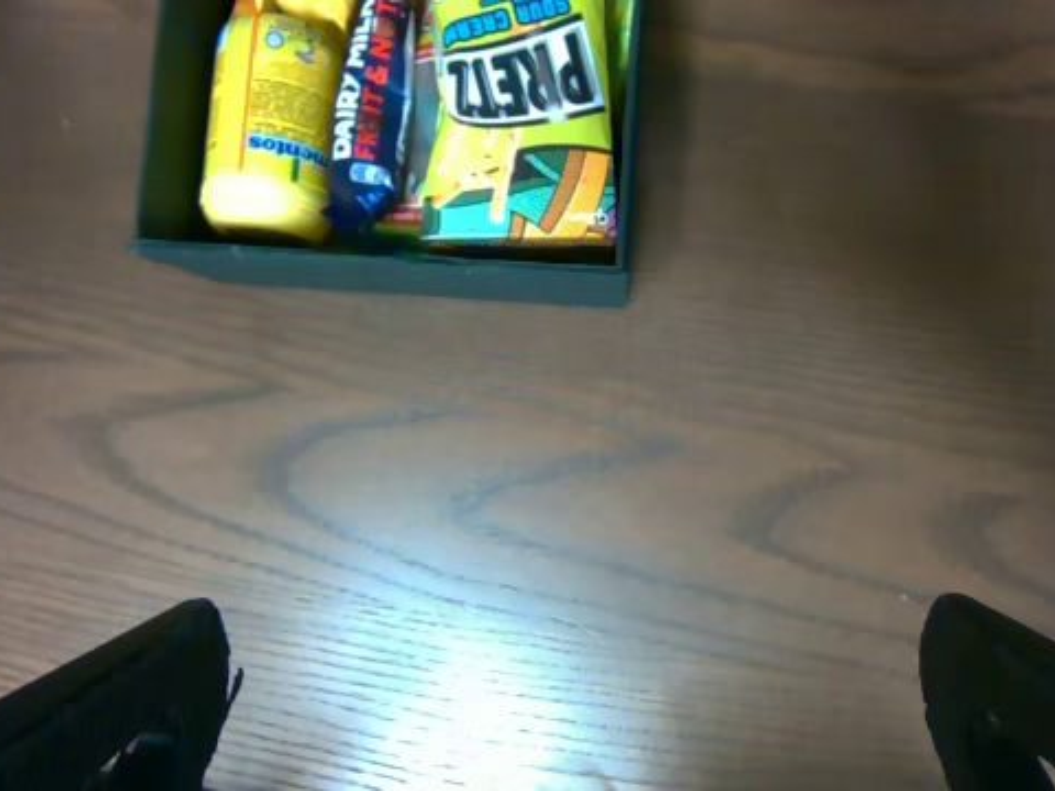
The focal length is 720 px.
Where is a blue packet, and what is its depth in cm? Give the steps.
Pixel: (376, 80)
Edges: (334, 113), (406, 119)
Span in the image = √((406 − 334)² + (119 − 113)²) = 72 px
Real span ≈ 3.0 cm
Depth = focal length × real span / span in the image = 720 × 3.0 / 72 = 30.0 cm
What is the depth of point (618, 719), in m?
0.34
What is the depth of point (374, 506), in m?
0.35
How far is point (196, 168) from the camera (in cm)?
31.9
